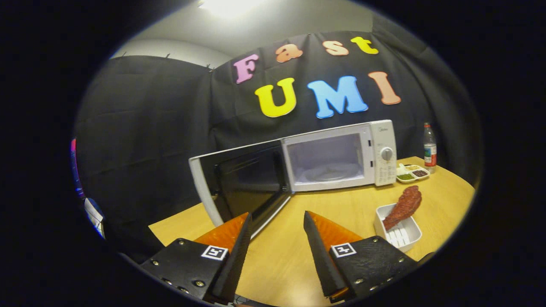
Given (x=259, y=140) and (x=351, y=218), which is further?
(x=259, y=140)

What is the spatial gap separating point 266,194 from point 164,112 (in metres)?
1.03

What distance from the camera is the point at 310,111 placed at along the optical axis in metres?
0.87

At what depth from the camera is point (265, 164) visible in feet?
1.35

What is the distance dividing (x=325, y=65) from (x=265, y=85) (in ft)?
1.64

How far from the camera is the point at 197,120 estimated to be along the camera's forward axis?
1033 mm

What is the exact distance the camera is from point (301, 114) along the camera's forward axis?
0.90 meters

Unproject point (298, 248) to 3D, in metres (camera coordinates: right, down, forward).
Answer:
(0.052, 0.232, 0.230)

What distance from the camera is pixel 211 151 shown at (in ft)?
3.64

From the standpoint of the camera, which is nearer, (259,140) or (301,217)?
(301,217)

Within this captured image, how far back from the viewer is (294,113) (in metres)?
0.92

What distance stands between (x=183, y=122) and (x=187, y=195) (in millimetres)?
652

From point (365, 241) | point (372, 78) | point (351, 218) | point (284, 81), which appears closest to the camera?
point (365, 241)

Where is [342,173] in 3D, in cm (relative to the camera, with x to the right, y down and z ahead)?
(27.0, 8.7, 49.8)

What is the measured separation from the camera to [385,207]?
0.22 m

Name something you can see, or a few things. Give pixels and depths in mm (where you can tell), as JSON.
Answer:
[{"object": "white microwave", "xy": [337, 155]}, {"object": "white tray", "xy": [399, 232]}, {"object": "bottle", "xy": [429, 149]}, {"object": "food", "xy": [403, 207]}, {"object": "small divided dish", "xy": [412, 173]}, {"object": "wooden table", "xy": [324, 209], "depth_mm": 381}]

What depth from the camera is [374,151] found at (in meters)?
0.35

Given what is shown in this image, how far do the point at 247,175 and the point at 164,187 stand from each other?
834 millimetres
